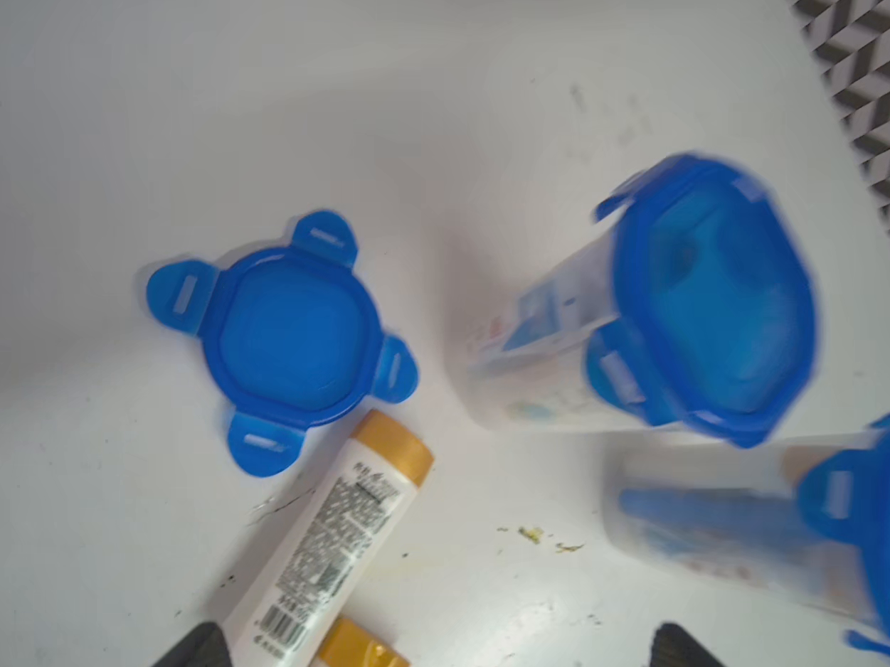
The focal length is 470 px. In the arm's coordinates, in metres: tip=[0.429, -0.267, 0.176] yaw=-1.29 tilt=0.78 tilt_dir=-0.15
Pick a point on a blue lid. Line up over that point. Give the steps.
Blue lid: pixel (283, 321)
Going straight down, the gripper lands at: (307, 549)
Offset right in the picture ≈ -0.014 m
Offset up in the picture ≈ 0.102 m
Picture right, in the arm's axes = (cos(yaw), sin(yaw)) = (cos(-1.29), sin(-1.29)) = (0.277, -0.961)
Picture up, in the arm's axes = (-sin(yaw), cos(yaw)) = (0.961, 0.277)
Move = offset right × picture right + offset up × picture up = -0.014 × (0.277, -0.961) + 0.102 × (0.961, 0.277) = (0.094, 0.042) m
New position = tip + move = (0.429, -0.267) + (0.094, 0.042) = (0.523, -0.225) m
Distance to move = √(0.094² + 0.042²) = 0.103 m
Lined up before the move (within 0.02 m)? 0.103 ≥ 0.02, so no
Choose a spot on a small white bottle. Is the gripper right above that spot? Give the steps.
Small white bottle: pixel (278, 623)
Going straight down, the gripper lands at: (307, 549)
Offset right in the picture ≈ -0.011 m
Offset up in the picture ≈ -0.027 m
Picture right, in the arm's axes = (cos(yaw), sin(yaw)) = (cos(-1.29), sin(-1.29)) = (0.277, -0.961)
Picture up, in the arm's axes = (-sin(yaw), cos(yaw)) = (0.961, 0.277)
Move = offset right × picture right + offset up × picture up = -0.011 × (0.277, -0.961) + (-0.027) × (0.961, 0.277) = (-0.029, 0.003) m
New position = tip + move = (0.429, -0.267) + (-0.029, 0.003) = (0.400, -0.264) m
Distance to move = √((-0.029)² + 0.003²) = 0.029 m
Lined up (within 0.02 m)? 0.029 ≥ 0.02, so no
